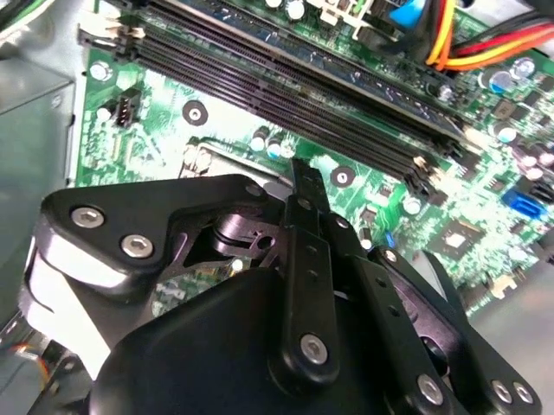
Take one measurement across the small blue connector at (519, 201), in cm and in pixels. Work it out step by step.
Actual span ≈ 1.9 cm
Opposite edges: (505, 194), (543, 213)
Span in the image = √((543 − 505)² + (213 − 194)²) = 42 px
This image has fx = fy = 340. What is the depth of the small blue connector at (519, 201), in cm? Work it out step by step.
Distance = focal length × actual span / span in the image = 340 × 1.9 / 42 = 15.4 cm
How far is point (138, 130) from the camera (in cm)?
16.3
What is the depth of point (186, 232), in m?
0.095
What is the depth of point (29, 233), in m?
0.175
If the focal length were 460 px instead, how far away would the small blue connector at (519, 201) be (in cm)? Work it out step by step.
Distance = focal length × actual span / span in the image = 460 × 1.9 / 42 = 20.8 cm
